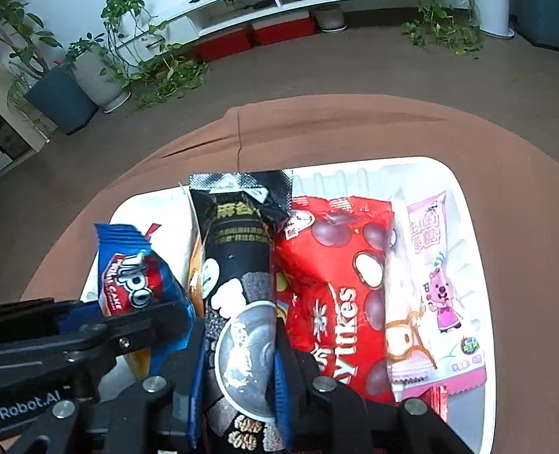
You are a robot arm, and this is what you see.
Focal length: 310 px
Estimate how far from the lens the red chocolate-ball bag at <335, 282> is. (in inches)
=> 4.7in
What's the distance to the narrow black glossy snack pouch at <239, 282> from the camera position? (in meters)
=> 0.102m
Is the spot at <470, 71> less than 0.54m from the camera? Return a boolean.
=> false
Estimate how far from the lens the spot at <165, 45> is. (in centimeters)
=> 147.9cm
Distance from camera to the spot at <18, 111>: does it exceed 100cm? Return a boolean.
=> true
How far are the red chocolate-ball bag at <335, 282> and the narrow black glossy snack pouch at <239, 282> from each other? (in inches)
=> 1.6in
